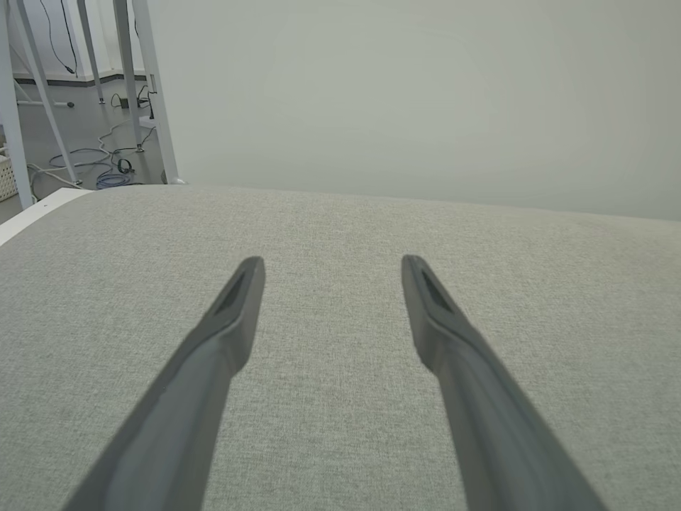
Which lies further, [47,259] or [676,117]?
[676,117]

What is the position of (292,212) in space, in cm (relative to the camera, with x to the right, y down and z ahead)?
(-5.9, -5.3, 42.2)

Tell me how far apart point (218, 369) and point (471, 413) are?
51 millimetres

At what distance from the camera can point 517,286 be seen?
33.1 centimetres

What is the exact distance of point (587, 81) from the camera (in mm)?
575

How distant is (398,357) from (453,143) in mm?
521

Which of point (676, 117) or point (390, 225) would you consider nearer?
point (390, 225)

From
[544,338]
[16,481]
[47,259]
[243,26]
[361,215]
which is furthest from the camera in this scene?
[243,26]

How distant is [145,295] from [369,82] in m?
0.517

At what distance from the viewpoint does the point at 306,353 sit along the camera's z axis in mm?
253

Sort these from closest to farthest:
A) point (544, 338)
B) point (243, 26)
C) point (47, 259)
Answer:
point (544, 338) → point (47, 259) → point (243, 26)

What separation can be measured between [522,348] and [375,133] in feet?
1.633

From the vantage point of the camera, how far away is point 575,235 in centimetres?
43.2

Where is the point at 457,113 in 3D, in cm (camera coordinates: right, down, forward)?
(21.1, -25.7, 62.4)

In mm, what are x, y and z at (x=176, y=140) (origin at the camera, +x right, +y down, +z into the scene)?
(-350, -245, 705)

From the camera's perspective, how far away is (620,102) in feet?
1.936

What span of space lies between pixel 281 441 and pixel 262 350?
0.214 feet

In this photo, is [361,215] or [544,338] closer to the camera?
[544,338]

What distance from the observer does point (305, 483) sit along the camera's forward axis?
0.624 ft

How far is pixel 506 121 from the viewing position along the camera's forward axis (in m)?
0.626

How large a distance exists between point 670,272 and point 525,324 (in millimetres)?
224

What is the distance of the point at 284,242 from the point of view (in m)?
0.360

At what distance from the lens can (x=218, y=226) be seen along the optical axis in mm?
380
